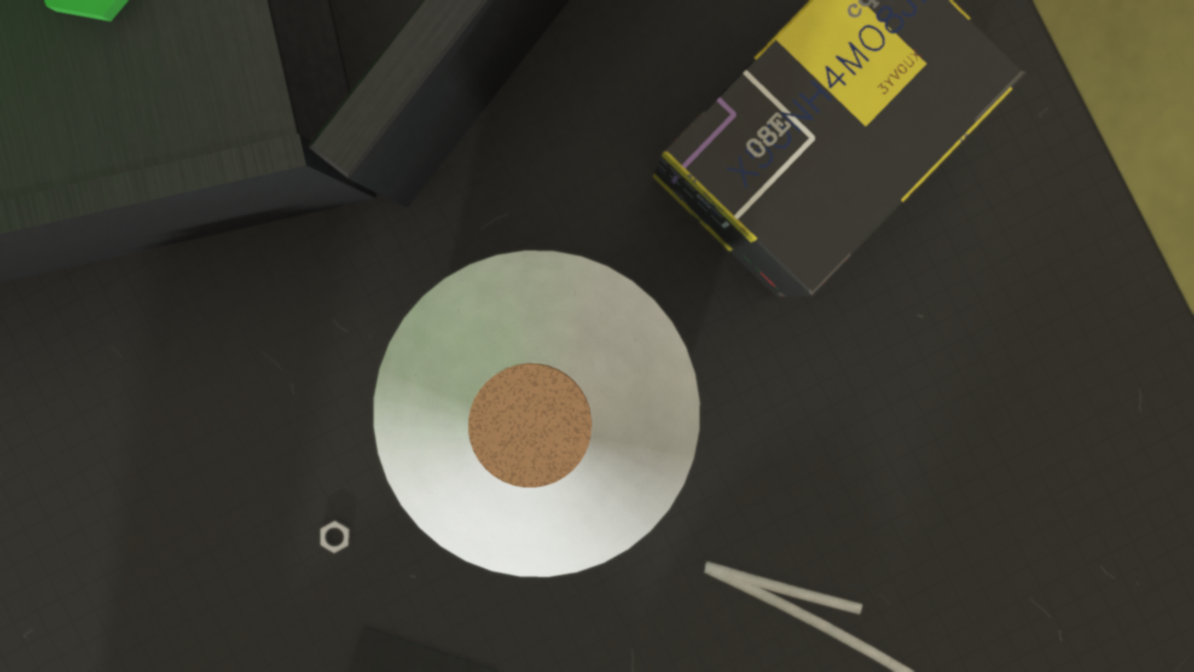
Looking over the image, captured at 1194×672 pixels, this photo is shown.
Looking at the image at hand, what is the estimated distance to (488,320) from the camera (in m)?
0.74

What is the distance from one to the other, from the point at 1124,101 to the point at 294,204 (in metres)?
1.05

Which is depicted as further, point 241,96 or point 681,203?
point 681,203

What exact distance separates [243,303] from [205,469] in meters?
0.06

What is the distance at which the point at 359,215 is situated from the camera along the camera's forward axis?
39.49 inches

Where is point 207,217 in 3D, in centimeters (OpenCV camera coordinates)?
(-12.2, -3.7, 89.6)

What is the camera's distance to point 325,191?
2.939 feet

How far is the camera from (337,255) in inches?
39.49

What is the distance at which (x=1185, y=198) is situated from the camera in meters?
1.88

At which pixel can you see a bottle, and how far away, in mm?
(536, 413), 693 mm

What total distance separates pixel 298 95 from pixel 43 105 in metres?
0.24

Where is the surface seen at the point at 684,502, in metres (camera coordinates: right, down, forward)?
(0.031, 0.058, 1.004)

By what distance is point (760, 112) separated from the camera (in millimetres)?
836

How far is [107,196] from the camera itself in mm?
762

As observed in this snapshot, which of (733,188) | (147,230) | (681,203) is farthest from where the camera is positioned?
(681,203)

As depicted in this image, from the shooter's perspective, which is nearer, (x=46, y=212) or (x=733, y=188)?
(x=46, y=212)

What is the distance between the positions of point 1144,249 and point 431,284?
9.85 inches

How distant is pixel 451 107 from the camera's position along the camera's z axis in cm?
88.4
